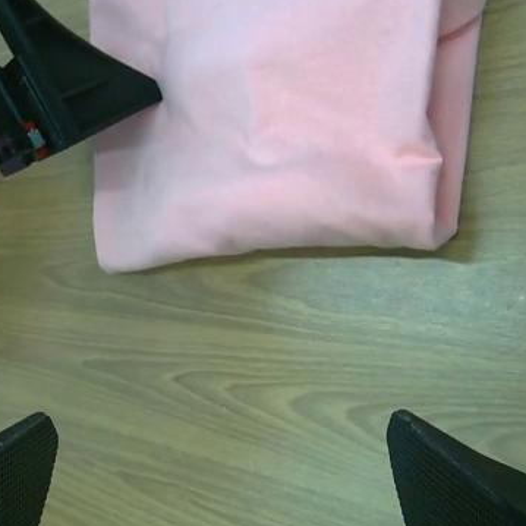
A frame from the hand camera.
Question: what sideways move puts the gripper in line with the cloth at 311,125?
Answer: For the cloth at 311,125: 41 millimetres to the right.

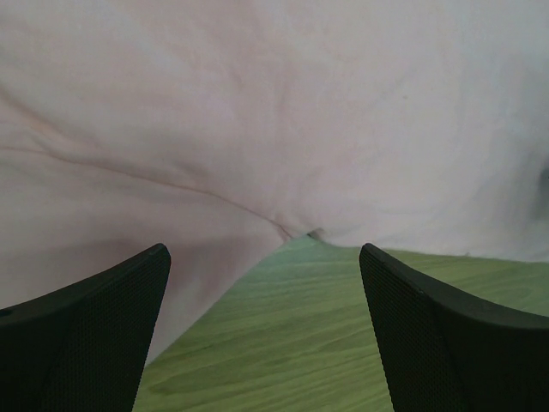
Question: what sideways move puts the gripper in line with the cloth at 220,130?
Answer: For the cloth: 24 millimetres to the left.

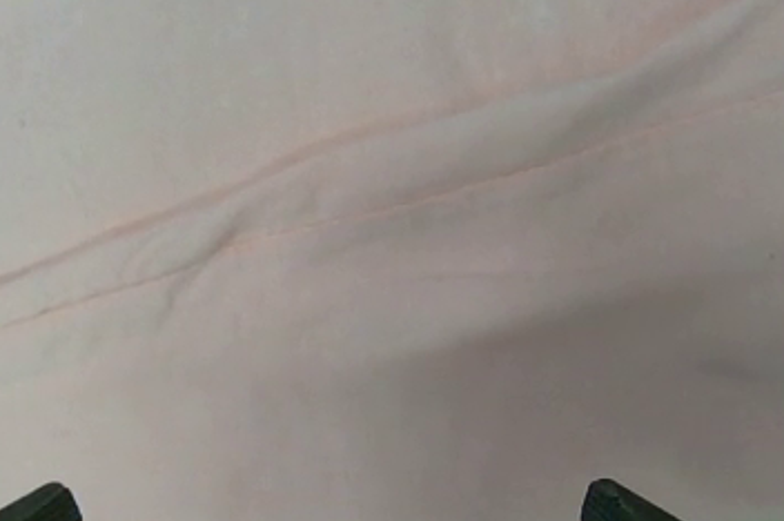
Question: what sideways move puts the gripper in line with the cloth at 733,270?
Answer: For the cloth at 733,270: 82 millimetres to the right.

